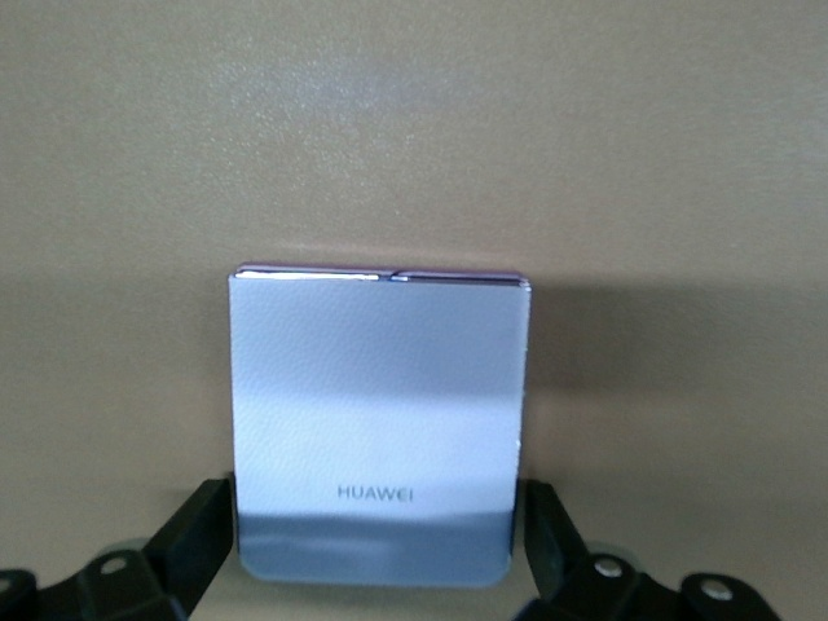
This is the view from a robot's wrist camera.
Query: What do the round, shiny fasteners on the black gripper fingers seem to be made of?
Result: Metal
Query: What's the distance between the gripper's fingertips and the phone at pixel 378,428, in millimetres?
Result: 44
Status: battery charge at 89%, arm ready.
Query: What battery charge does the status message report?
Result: 89%
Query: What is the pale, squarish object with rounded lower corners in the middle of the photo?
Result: It looks like a folded Huawei flip phone.
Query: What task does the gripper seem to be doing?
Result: Grasping a flat, squarish device
